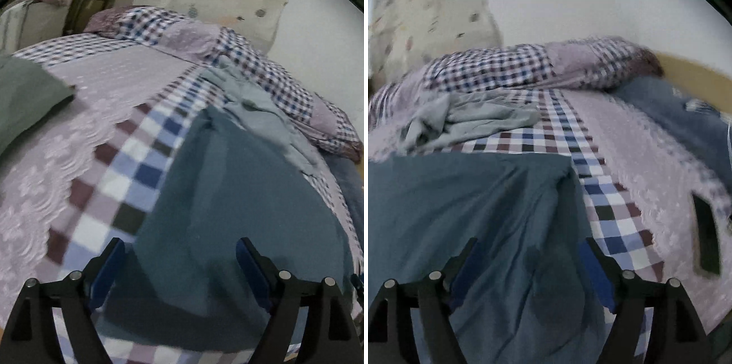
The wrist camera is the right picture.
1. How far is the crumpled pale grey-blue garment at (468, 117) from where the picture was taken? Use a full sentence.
Measured from the camera, the crumpled pale grey-blue garment at (468, 117) is 39.4 centimetres away.
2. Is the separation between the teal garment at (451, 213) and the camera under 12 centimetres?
no
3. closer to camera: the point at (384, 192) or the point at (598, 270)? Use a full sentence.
Between the point at (384, 192) and the point at (598, 270), the one that comes first in depth is the point at (598, 270).
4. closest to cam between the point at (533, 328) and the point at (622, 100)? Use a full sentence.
Looking at the point at (533, 328) and the point at (622, 100), the camera sits closer to the point at (533, 328).
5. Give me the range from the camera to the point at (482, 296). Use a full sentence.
In camera coordinates, the point at (482, 296) has a depth of 11.8 centimetres.
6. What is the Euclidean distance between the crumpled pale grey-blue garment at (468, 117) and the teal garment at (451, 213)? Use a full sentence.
The direct distance between the crumpled pale grey-blue garment at (468, 117) and the teal garment at (451, 213) works out to 31.7 centimetres.
